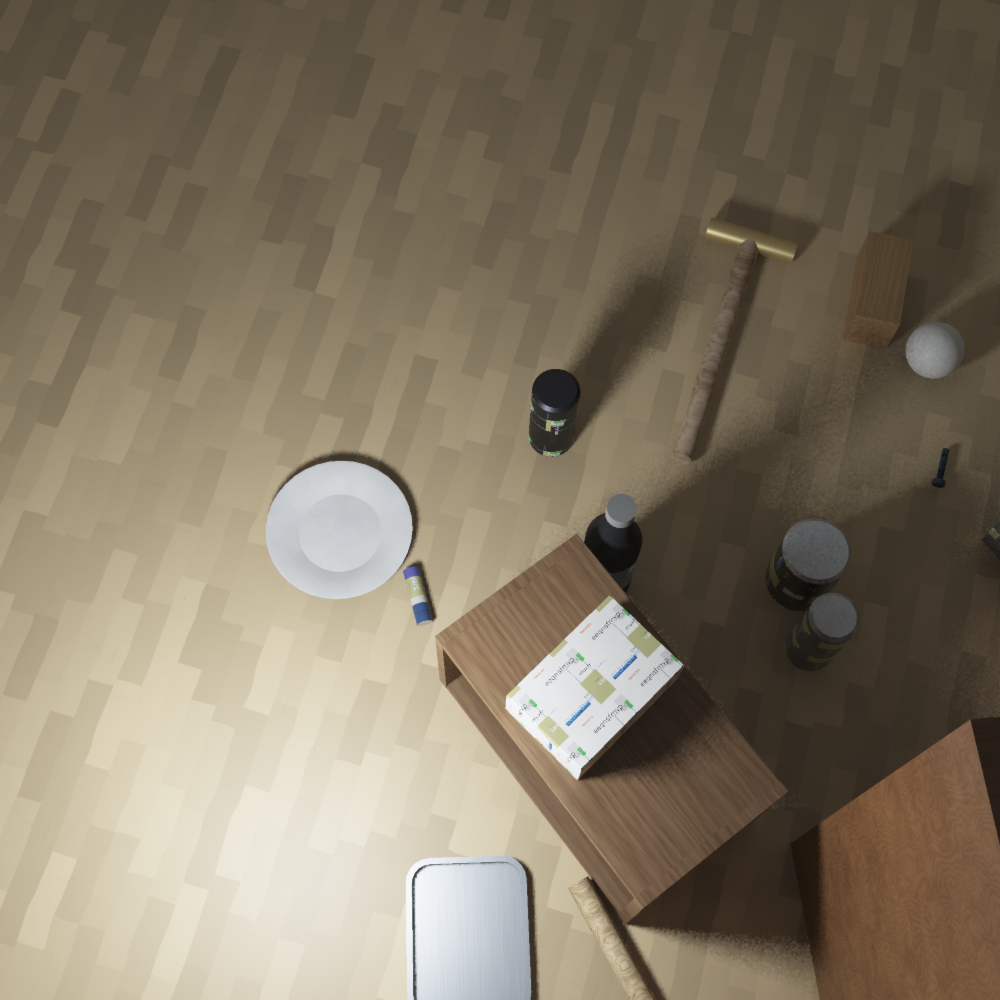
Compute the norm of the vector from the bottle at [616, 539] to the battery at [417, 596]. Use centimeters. 26 centimeters.
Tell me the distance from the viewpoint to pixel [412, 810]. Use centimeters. 158 centimeters.
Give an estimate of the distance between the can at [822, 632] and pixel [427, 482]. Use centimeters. 49 centimeters.
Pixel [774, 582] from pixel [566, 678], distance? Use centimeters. 35 centimeters.
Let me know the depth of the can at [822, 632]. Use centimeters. 152 centimeters.
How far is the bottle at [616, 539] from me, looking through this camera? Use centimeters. 150 centimeters.
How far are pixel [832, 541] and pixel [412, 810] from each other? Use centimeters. 53 centimeters.
